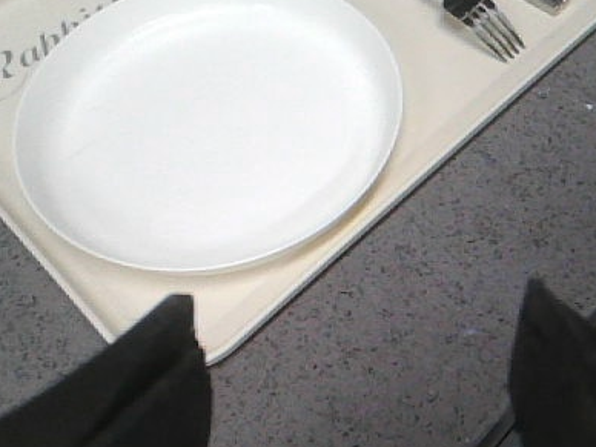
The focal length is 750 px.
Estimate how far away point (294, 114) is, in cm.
37.4
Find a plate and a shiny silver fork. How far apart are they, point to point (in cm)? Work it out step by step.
Plate: at (214, 119), depth ≈ 37.5 cm
Shiny silver fork: at (466, 3), depth ≈ 39.6 cm
Difference in the image plane ≈ 14.2 cm
Depth difference = 39.6 - 37.5 = 2.1 cm
Straight-line distance = sqrt(difference in the image plane^2 + depth difference^2) = sqrt(14.2^2 + 2.1^2) = 14.4 cm
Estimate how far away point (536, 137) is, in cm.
36.6
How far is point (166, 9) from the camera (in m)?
0.410
